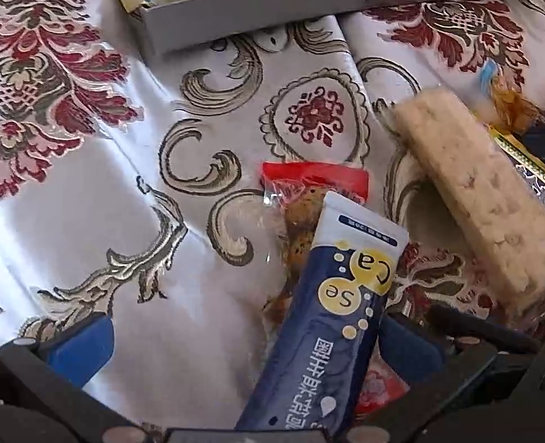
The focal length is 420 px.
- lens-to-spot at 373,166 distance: 225 millimeters
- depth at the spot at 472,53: 279 millimeters
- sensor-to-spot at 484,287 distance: 184 millimeters
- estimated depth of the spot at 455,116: 204 millimeters
